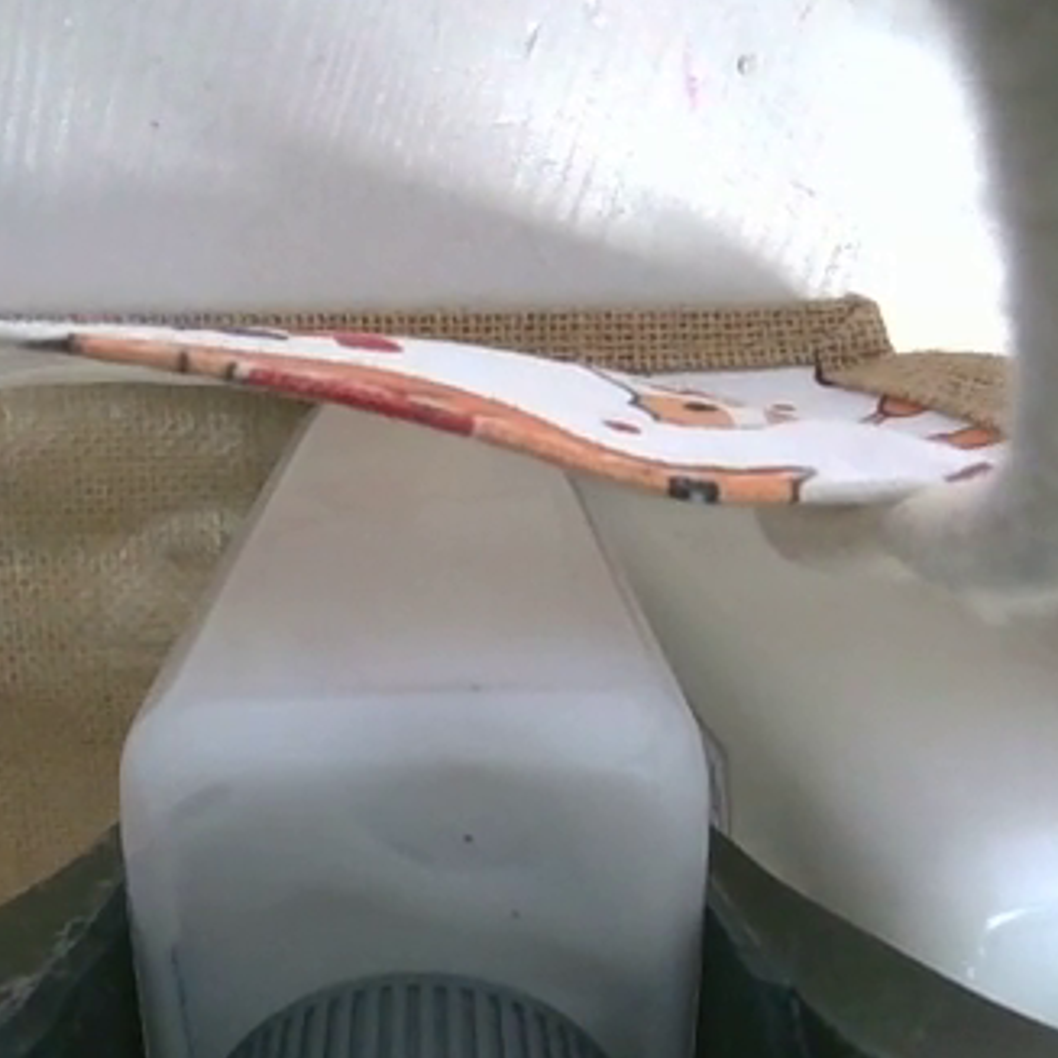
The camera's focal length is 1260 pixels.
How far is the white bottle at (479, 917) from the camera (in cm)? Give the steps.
Real span ≈ 4.5 cm
Opposite edges: (134, 917), (700, 917)
Span in the image = 700 - 134 = 566 px
Depth = focal length × real span / span in the image = 1260 × 4.5 / 566 = 10.0 cm
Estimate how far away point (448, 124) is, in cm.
22.6
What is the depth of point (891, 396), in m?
0.20
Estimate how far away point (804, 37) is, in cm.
22.4
